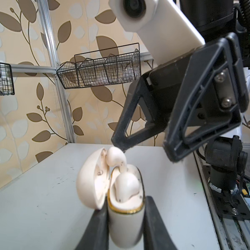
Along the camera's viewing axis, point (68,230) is 0.343 m out.
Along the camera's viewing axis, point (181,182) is 0.447 m out.
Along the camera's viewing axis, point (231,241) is 0.279 m out.
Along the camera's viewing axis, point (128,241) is 0.066 m out.
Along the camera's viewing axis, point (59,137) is 0.841 m out.
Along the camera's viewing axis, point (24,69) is 0.635 m out.
